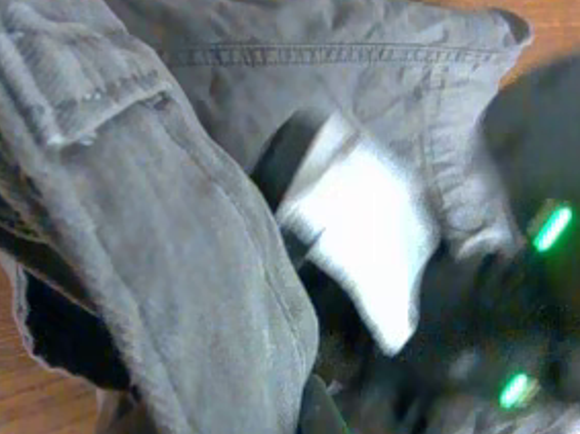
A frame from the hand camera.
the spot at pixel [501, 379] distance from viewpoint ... 23.2 centimetres
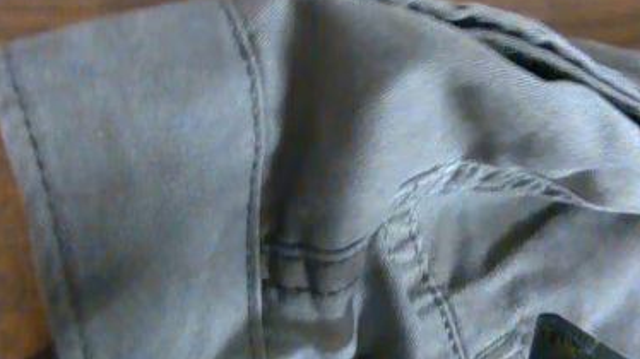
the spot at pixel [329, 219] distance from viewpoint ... 11.5 centimetres
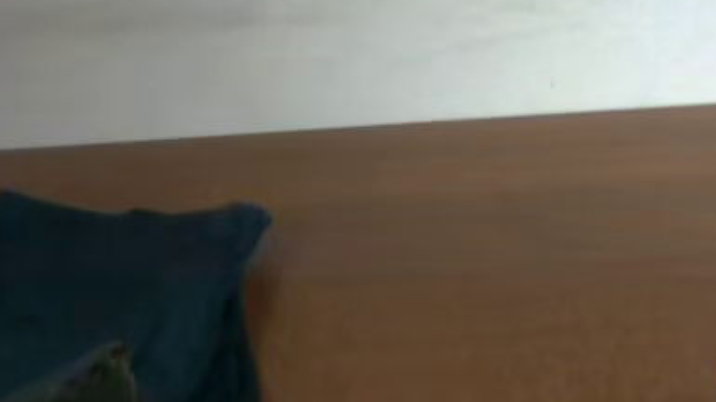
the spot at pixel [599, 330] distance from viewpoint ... 34.4 centimetres
